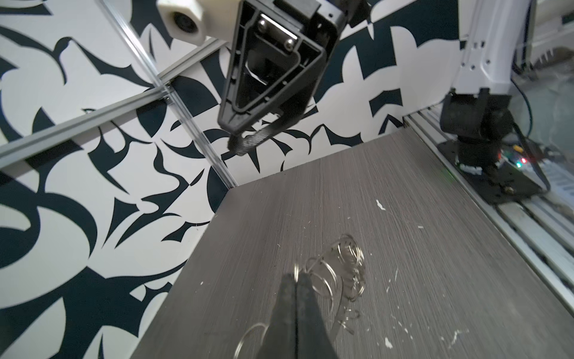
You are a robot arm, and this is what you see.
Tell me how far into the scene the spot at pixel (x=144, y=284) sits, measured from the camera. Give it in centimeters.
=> 51.1 cm
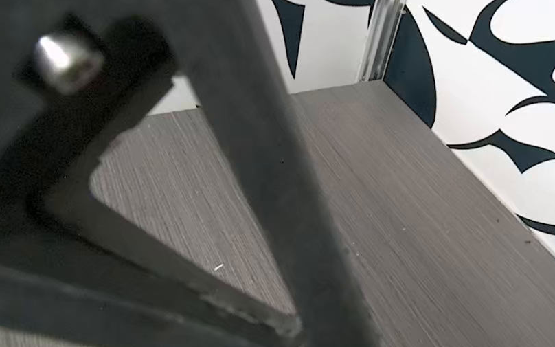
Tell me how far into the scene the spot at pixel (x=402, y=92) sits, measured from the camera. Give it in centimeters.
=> 76.9 cm
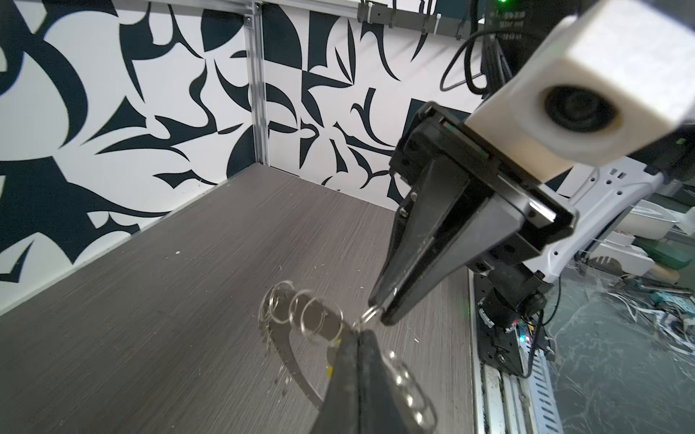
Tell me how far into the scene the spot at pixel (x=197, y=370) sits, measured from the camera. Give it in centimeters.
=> 35.0 cm
